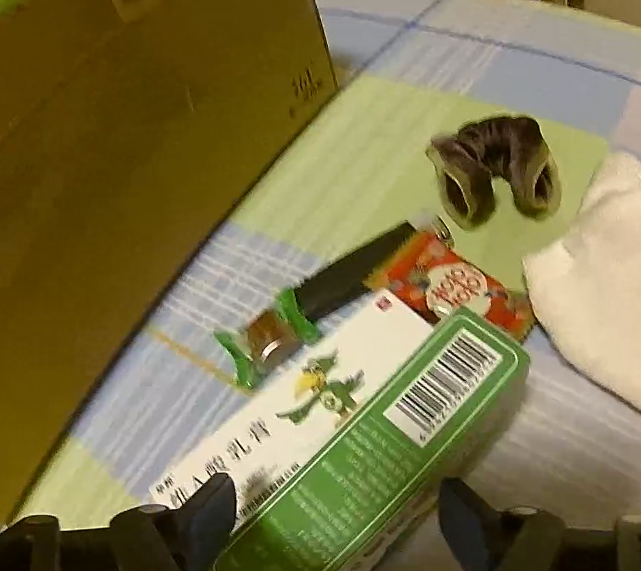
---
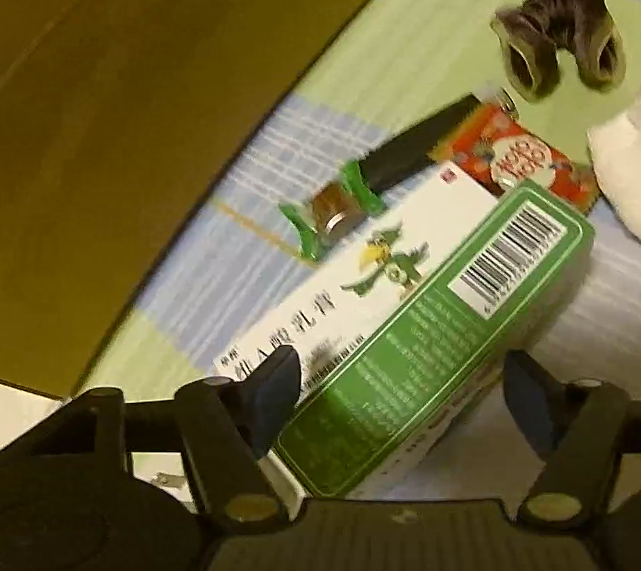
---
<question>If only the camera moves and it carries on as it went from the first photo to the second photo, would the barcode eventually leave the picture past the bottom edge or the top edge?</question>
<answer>the top edge</answer>
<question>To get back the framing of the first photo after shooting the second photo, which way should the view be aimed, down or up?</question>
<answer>up</answer>
